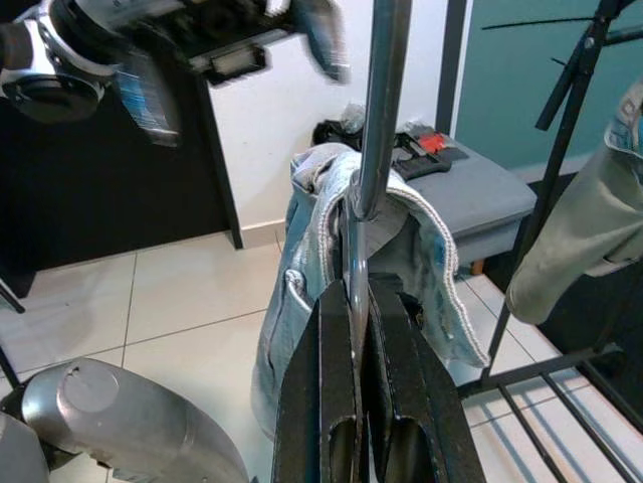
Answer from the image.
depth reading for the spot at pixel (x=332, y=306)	8.4 centimeters
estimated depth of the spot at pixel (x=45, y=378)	37.9 centimeters
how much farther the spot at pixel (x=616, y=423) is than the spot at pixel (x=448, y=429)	83.0 centimeters
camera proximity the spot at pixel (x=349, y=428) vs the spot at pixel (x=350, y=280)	the spot at pixel (x=349, y=428)
